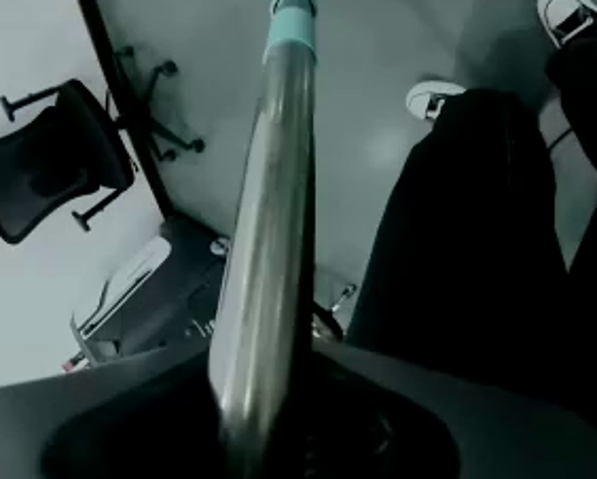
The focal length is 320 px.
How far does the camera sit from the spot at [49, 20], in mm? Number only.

1077

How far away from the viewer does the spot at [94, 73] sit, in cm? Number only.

141.7

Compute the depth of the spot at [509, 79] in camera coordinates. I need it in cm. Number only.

56.6

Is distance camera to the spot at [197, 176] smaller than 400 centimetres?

yes

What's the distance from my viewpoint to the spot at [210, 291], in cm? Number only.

185.6

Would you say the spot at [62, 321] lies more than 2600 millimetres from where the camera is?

no

